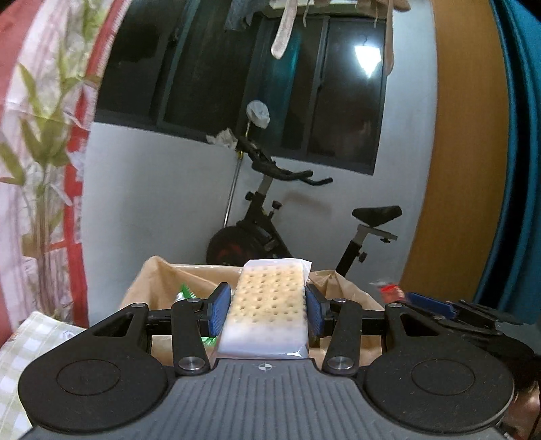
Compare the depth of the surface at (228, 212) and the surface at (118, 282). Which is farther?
surface at (228, 212)
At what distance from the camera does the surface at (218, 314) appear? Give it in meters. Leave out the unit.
0.11
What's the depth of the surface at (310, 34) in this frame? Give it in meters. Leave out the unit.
1.53
